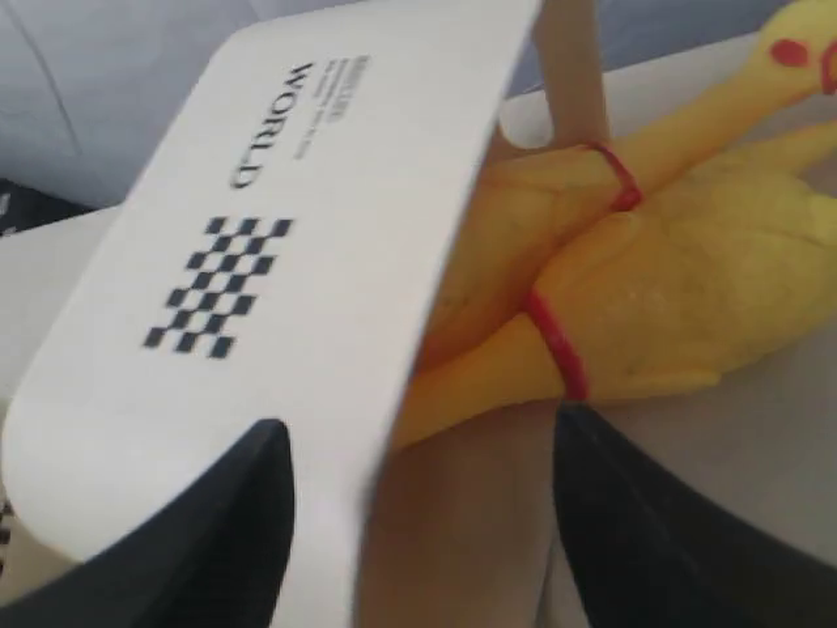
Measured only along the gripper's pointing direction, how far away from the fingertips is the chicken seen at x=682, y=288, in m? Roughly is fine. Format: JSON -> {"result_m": 0.13}
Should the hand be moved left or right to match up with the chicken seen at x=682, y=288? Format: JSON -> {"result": "right"}
